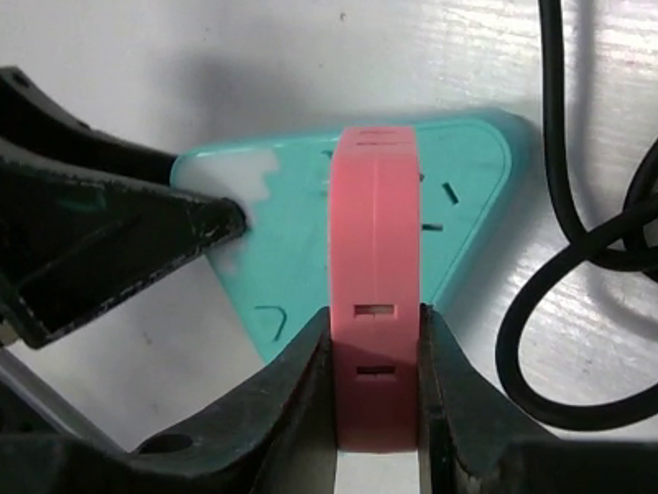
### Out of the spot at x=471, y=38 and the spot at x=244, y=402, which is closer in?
The spot at x=244, y=402.

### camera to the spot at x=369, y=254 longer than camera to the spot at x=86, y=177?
No.

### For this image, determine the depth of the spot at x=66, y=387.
471 millimeters.

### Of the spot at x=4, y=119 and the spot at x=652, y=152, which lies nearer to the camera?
The spot at x=652, y=152.

